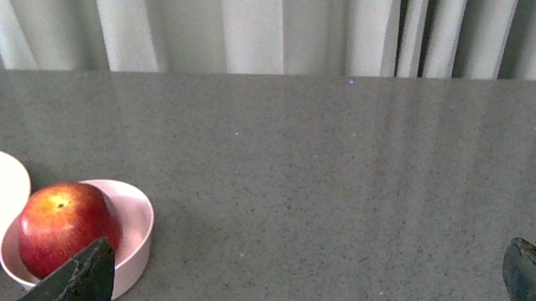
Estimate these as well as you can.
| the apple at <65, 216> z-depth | 35.2 cm |
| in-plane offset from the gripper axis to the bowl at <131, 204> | 13.4 cm to the left, 19.0 cm down |
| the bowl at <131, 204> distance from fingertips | 35.3 cm |
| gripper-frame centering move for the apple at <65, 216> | 16.2 cm to the left, 15.2 cm down |
